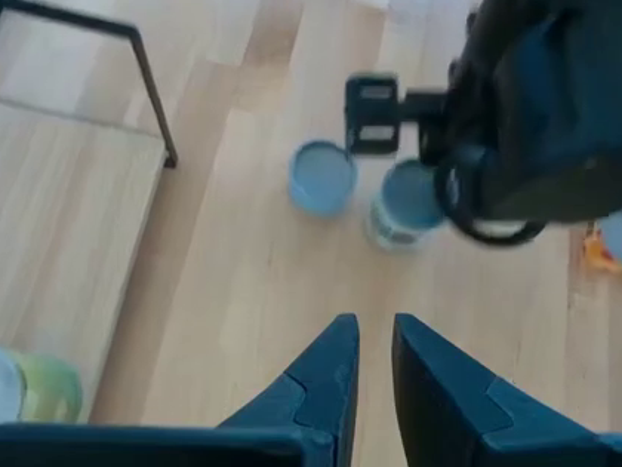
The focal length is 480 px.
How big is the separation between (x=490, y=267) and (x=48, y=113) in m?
0.435

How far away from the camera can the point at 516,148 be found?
19.0cm

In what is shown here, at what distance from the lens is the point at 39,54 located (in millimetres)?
489

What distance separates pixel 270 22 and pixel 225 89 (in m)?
0.100

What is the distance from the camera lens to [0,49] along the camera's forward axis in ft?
1.592

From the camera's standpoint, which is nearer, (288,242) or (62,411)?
(62,411)

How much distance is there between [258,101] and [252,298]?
0.207 meters

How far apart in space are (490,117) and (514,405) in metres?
0.220

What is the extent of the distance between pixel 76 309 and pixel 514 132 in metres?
0.336

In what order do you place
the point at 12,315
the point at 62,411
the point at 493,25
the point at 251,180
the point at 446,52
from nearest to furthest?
the point at 493,25, the point at 62,411, the point at 12,315, the point at 251,180, the point at 446,52

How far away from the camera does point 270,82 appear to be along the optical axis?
514 mm

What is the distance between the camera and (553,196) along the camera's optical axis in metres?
0.198

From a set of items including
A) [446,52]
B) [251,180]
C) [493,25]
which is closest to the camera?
[493,25]

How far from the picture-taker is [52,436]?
35mm

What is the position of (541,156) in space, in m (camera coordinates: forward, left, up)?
(0.180, -0.088, 0.029)

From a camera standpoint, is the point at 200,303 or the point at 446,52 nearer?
the point at 200,303

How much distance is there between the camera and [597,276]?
1.610ft

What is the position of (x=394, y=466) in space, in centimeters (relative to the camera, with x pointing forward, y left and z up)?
(40.8, -7.3, -20.3)

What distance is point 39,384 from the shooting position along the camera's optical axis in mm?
291

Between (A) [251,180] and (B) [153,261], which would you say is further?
(A) [251,180]

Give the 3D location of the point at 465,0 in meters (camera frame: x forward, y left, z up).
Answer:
(0.587, -0.190, 0.284)

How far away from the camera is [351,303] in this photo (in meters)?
0.449

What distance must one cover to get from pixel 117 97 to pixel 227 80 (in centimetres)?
10.9
